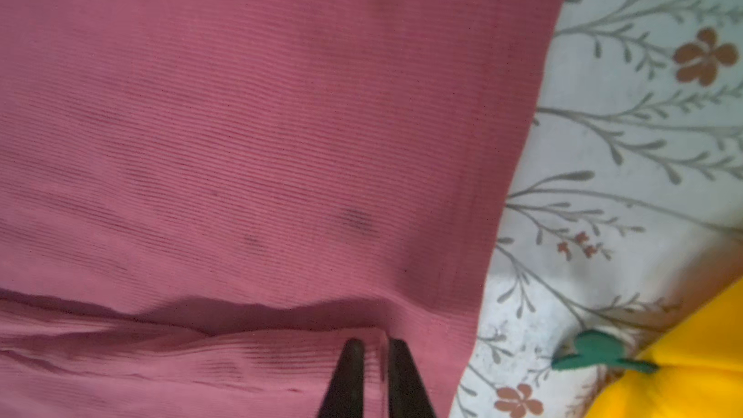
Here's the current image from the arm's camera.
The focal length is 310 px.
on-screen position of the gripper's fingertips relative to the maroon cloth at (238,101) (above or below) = below
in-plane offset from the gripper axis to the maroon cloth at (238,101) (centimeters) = left 4.3, then up 6.7
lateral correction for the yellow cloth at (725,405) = right
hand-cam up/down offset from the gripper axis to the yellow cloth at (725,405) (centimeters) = down 0.2
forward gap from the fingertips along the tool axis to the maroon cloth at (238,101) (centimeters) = 3.3
